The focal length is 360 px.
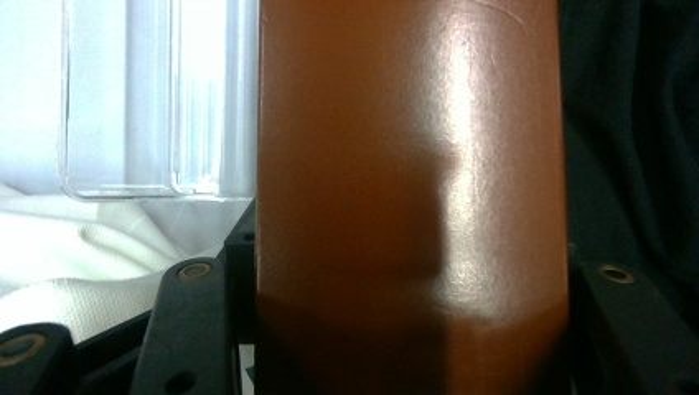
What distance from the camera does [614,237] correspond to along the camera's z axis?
0.27 m

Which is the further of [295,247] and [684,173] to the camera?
[684,173]

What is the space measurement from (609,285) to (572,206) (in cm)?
23.8

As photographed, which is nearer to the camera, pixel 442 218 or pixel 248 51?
pixel 442 218

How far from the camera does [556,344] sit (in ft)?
0.21

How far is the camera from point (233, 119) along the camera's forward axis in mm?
212

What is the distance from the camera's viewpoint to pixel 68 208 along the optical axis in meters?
0.16

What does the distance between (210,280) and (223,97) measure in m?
0.16

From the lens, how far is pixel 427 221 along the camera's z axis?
6.4 cm

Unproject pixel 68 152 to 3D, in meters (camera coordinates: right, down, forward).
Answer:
(-0.173, -0.028, 0.218)

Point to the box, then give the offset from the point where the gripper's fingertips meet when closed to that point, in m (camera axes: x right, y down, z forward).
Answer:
(412, 190), offset (0.002, -0.009, -0.049)

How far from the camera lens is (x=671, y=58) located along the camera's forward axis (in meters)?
0.24

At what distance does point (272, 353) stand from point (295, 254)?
20 mm

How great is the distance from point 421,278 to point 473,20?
0.05 meters

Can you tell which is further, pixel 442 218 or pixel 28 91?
pixel 28 91

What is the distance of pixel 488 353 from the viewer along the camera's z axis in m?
0.06

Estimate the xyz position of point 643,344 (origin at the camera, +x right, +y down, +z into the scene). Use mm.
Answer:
(46, 23, 55)

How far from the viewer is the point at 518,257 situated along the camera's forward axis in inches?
2.55
